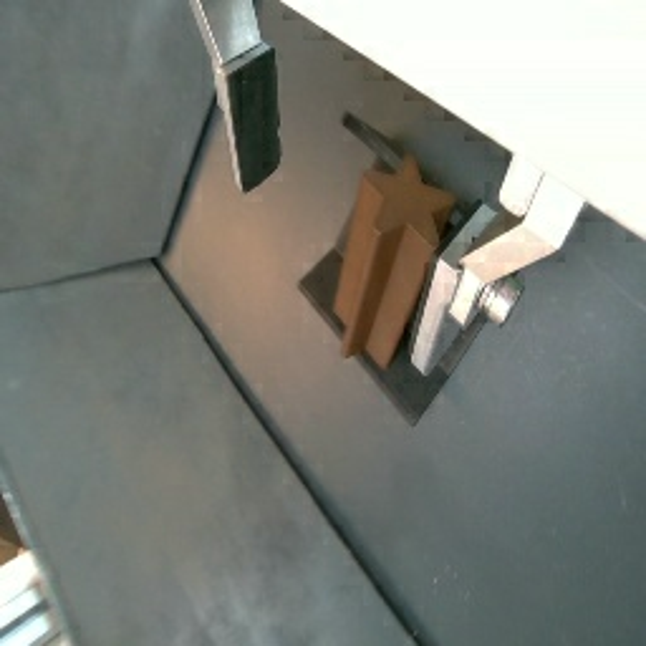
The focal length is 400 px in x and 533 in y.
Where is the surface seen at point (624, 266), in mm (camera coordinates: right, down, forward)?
(187, -26, 235)

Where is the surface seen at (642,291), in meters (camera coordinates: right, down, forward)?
(0.195, -0.014, 0.233)

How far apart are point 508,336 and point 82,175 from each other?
1.337ft

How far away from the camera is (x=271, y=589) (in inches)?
13.11

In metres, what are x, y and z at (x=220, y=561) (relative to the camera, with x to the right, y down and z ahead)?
(-0.082, 0.156, 0.340)

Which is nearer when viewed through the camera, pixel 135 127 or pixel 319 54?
pixel 319 54

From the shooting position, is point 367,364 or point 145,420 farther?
point 145,420

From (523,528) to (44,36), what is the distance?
0.49m

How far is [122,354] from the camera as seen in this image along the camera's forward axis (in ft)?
1.34

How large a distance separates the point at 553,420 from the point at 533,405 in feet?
0.04

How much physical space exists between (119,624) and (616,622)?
36.8cm

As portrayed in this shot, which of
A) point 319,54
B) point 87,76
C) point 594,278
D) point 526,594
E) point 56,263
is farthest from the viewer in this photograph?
point 56,263

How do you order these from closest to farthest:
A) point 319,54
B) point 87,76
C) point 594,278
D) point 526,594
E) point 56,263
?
1. point 594,278
2. point 526,594
3. point 319,54
4. point 87,76
5. point 56,263

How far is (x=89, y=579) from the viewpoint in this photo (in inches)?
13.27

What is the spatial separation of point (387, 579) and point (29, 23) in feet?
1.56

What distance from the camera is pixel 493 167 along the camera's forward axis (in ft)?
0.88

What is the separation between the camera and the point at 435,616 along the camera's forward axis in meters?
0.32

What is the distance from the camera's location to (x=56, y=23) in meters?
0.34

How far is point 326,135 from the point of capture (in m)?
0.33

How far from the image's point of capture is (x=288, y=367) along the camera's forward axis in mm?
370

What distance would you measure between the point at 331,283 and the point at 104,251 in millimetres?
275

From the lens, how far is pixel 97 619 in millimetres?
327

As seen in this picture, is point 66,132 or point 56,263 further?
point 56,263
